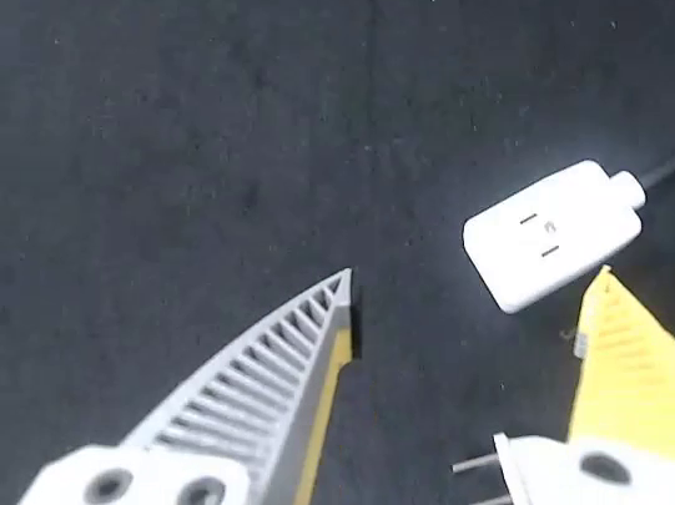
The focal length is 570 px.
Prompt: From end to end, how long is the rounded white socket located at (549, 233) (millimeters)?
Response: roughly 58 mm

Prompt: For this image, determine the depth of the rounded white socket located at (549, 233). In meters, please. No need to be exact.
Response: roughly 0.18 m

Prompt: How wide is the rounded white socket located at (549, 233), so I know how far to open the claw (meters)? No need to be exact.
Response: roughly 0.03 m

